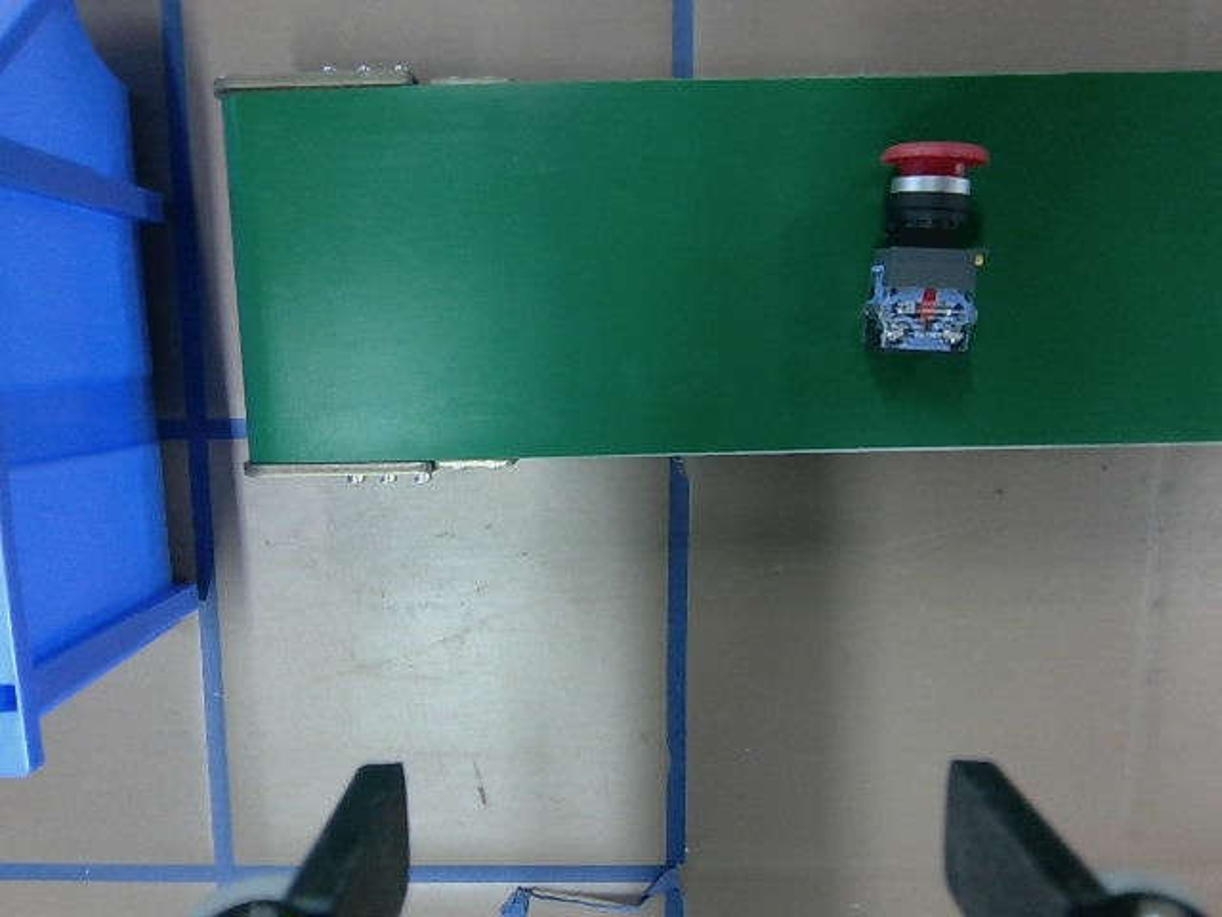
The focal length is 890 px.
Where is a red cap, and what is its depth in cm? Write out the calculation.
Position in the image: (927, 157)
Edge pixels: (883, 159), (988, 159)
Span in the image = 988 - 883 = 105 px
True span ~ 4.0 cm
Distance from the camera = focal length * true span / span in the image = 890 * 4.0 / 105 = 33.9 cm
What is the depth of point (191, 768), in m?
0.463
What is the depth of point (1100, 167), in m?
0.359
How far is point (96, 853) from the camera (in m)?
0.469
